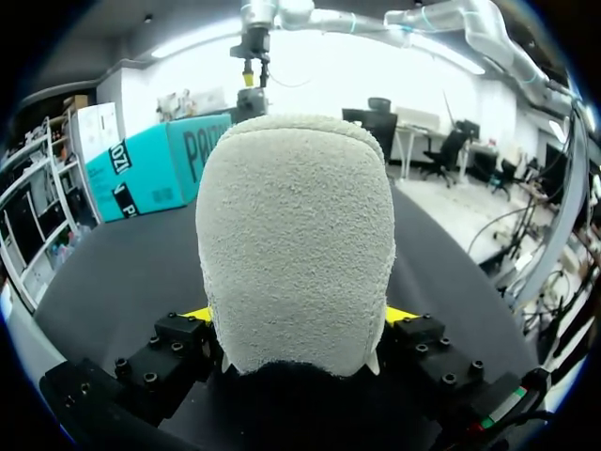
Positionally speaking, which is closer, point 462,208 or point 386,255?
point 386,255

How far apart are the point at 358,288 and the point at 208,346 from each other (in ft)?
0.244

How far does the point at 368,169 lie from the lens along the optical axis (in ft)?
0.177

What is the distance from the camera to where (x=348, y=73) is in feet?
7.417

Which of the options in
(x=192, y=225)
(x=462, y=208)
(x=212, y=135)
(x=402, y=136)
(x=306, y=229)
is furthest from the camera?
(x=402, y=136)

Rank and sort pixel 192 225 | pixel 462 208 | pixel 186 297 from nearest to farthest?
1. pixel 186 297
2. pixel 192 225
3. pixel 462 208

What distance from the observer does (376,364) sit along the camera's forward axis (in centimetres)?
6.7

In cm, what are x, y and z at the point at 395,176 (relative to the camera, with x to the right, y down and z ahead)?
(141.2, -83.2, 268.2)

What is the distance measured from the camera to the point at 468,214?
68.30 inches

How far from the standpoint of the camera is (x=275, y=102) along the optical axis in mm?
2465

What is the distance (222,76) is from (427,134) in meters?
3.241

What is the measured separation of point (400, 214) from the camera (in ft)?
0.808

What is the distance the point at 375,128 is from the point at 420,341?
2.264m

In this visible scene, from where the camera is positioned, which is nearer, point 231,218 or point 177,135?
point 231,218

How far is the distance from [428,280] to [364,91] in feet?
10.832

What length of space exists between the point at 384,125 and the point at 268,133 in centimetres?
227.4

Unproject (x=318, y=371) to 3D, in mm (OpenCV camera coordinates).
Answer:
(6, 52, 60)

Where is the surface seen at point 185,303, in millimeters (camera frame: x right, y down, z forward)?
(-101, 62, 142)

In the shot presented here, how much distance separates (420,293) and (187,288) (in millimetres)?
204

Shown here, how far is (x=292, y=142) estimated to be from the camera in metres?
0.052

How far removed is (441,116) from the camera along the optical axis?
260.4cm

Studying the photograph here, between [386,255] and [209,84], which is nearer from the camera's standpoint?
[386,255]

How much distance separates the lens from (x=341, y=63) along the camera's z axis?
2161mm
